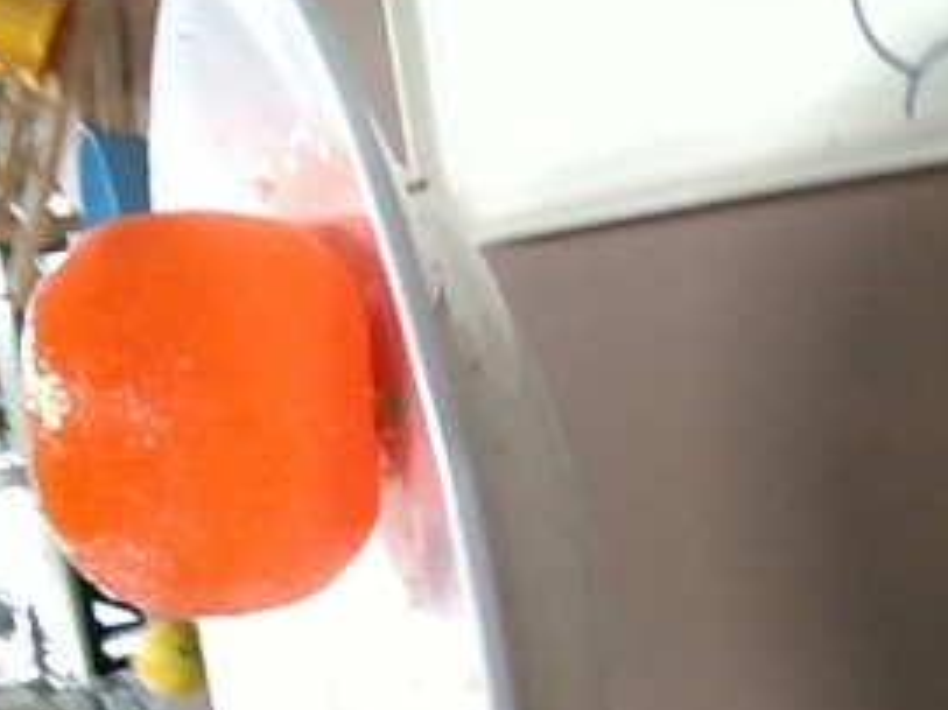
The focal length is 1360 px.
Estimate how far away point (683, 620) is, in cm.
40.9
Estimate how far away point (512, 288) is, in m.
0.467
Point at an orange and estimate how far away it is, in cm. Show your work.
Location: (201, 393)
Endpoints: (191, 215), (213, 613)
Size in the image = √((213 - 191)² + (613 - 215)²) = 399 px
Actual size ≈ 6.4 cm
Distance from the camera = focal length × actual size / size in the image = 1360 × 6.4 / 399 = 21.8 cm
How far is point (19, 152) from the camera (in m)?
1.012
